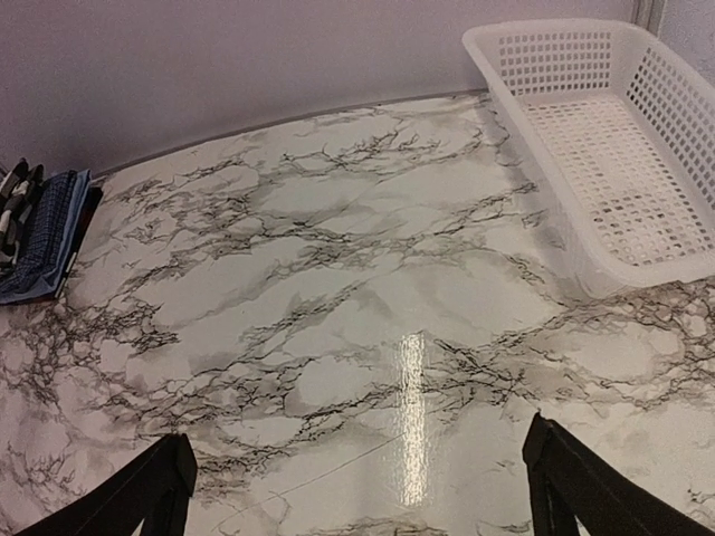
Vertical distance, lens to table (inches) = 12.0
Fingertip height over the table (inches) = 7.9
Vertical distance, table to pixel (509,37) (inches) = 3.7
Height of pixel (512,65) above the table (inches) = 2.3
